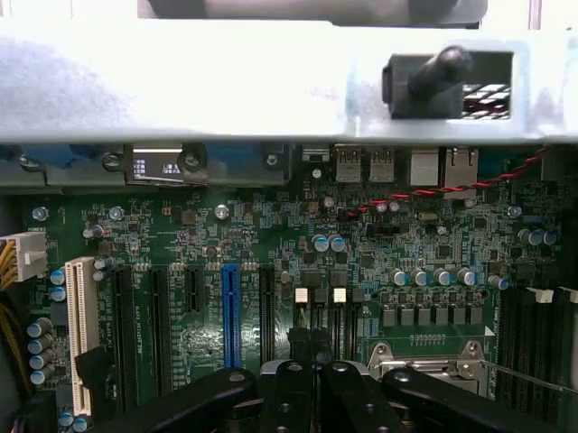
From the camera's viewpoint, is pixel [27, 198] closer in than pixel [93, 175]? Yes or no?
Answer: No
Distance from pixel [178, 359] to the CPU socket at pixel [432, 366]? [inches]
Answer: I get 5.9 inches.
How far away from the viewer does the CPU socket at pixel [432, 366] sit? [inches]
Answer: It's roughly 8.2 inches from the lens.
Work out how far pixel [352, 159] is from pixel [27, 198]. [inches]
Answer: Best guess: 7.1 inches.
